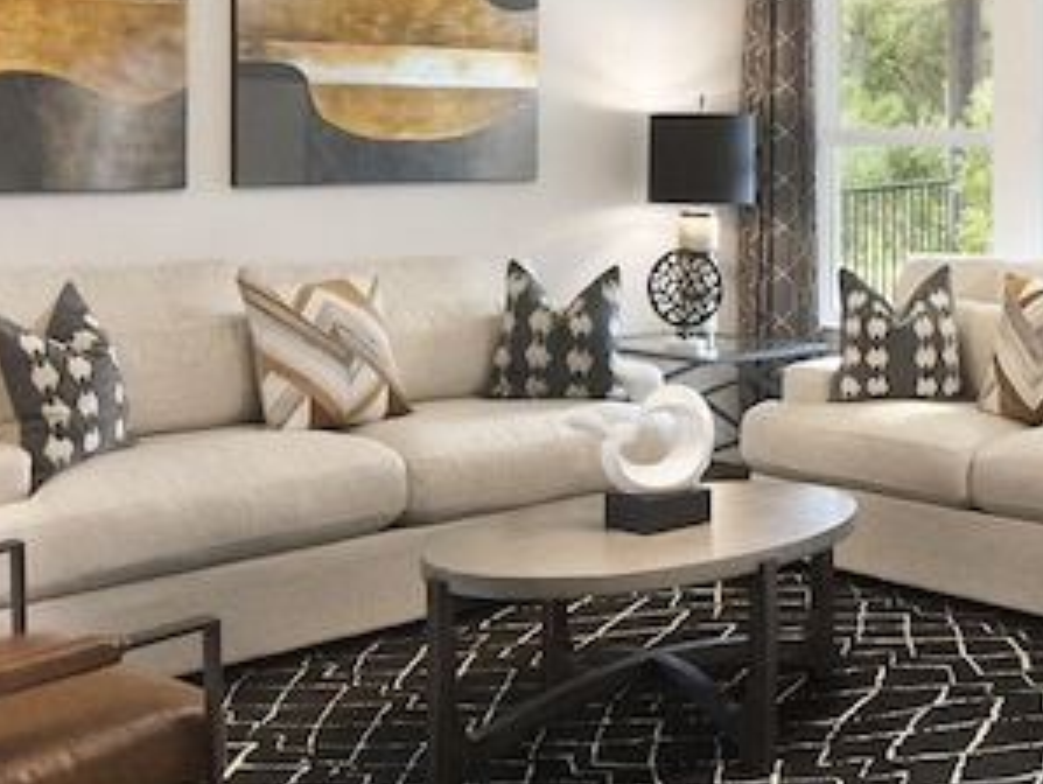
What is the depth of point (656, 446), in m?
4.109
